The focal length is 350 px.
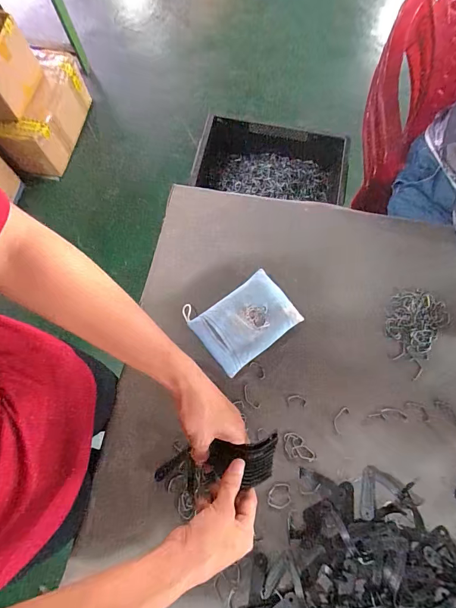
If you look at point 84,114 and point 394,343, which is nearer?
point 394,343

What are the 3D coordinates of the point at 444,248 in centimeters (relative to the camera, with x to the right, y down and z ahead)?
(41.1, -10.4, 65.0)

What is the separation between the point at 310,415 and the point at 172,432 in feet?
0.751

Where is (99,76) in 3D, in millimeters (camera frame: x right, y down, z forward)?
(-675, -1195, 1926)

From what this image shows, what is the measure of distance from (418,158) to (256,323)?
0.586m

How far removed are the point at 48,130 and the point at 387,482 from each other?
1576 mm

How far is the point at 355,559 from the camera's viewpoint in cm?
48.2

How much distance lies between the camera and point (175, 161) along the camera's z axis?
5.385 feet

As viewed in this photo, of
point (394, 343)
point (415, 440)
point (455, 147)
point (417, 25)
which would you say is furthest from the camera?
point (417, 25)

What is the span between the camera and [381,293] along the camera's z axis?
62.6 cm

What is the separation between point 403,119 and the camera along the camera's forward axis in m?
1.099

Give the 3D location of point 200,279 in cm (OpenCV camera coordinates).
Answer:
(-5.1, -4.4, 65.9)

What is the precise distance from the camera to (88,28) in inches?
75.15

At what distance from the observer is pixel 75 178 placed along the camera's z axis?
1.578 meters

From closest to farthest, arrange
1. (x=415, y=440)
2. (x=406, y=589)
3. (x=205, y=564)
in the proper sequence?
(x=205, y=564)
(x=406, y=589)
(x=415, y=440)

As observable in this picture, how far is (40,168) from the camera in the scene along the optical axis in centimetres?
148.0

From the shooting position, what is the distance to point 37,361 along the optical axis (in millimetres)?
362

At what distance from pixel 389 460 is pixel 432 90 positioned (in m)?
1.069

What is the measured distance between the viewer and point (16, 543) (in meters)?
0.319

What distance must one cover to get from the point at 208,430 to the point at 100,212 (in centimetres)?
148.2

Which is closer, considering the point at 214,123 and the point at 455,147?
the point at 455,147

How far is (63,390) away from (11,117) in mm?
1399
